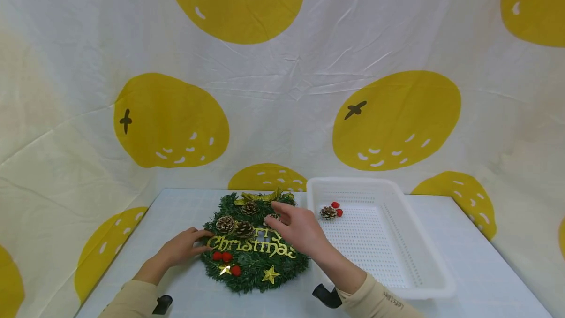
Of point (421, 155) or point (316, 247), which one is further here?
point (421, 155)

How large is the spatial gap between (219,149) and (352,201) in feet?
1.505

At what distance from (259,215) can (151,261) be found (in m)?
0.279

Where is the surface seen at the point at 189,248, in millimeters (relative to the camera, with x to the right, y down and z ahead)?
(-216, 233, 500)

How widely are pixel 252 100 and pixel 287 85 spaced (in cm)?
9.8

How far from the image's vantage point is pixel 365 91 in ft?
1.760

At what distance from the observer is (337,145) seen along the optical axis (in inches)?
25.09

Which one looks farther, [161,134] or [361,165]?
[361,165]

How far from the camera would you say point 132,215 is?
23.63 inches

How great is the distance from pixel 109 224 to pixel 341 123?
655 millimetres

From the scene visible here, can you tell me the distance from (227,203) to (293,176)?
23.2 centimetres

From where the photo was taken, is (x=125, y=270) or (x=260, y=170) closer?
(x=125, y=270)

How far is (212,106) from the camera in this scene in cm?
56.4

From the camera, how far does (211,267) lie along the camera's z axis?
1.697ft

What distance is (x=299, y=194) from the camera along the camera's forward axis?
0.757 m

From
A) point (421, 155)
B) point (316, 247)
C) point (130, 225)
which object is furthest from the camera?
point (421, 155)

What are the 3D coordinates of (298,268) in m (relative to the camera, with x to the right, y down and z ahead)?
(0.038, 0.289, 0.513)

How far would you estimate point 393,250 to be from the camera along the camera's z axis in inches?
22.40

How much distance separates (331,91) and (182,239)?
539mm

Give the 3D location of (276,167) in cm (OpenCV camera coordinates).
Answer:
(-2.0, 3.1, 70.4)

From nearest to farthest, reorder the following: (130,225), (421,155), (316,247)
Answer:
(316,247), (130,225), (421,155)

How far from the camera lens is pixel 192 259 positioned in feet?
1.780

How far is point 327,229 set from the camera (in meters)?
0.640
